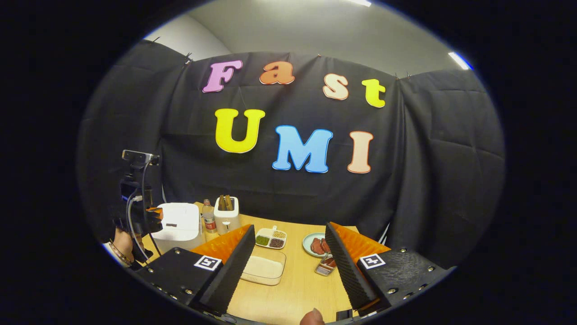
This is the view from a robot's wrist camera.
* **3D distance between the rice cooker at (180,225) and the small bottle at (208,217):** 19.3 cm.
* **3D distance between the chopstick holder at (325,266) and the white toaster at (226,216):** 47.8 cm.
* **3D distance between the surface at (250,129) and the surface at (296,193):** 53.5 cm.
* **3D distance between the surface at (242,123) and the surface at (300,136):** 37.1 cm.
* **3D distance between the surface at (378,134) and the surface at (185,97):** 145.0 cm.
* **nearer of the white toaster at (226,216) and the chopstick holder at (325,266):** The chopstick holder.
